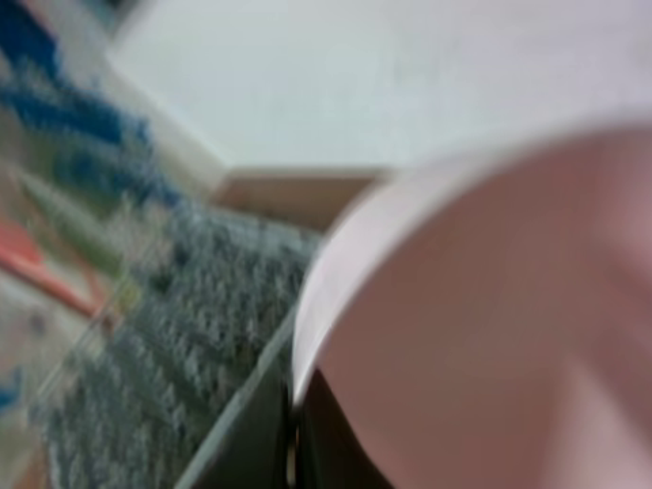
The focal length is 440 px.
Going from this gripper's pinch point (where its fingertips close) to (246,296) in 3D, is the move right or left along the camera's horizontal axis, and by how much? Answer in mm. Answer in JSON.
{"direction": "left", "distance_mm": 101}

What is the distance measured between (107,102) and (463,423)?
3.021 feet

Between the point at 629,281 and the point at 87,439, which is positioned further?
the point at 87,439

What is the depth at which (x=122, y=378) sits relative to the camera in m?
0.668

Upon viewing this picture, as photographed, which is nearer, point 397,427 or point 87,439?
point 397,427

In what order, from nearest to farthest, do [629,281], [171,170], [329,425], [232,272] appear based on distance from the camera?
[329,425] → [629,281] → [232,272] → [171,170]

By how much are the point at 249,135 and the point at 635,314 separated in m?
0.720

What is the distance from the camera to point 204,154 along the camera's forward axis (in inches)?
39.02

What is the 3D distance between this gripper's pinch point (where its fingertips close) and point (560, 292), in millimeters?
93

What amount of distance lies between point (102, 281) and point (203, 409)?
500mm

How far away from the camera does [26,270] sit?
0.804 meters

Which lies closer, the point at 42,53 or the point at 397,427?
the point at 397,427

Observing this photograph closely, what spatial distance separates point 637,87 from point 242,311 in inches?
18.45

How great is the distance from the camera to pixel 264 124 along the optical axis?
71.7 centimetres

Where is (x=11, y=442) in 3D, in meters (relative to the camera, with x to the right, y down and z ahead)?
(-0.631, 0.398, 0.823)

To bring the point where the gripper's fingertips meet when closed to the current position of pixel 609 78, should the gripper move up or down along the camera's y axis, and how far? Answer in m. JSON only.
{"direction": "up", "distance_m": 0.153}

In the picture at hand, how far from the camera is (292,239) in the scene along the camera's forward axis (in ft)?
1.604

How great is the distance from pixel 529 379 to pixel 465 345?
24mm

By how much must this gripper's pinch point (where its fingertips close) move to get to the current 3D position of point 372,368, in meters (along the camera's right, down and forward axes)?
(0.023, 0.002, 0.036)

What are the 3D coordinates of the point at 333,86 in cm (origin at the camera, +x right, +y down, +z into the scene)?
(0.8, -18.6, 51.8)

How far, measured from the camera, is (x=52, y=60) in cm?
77.7

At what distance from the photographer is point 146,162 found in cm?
91.3

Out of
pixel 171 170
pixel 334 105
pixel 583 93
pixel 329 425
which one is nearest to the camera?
pixel 329 425

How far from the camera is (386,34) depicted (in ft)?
1.331

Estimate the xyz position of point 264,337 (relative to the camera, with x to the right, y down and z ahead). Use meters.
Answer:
(-0.075, 0.113, 0.530)

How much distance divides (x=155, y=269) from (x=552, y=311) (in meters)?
0.739

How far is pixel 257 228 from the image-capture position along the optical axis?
593 mm
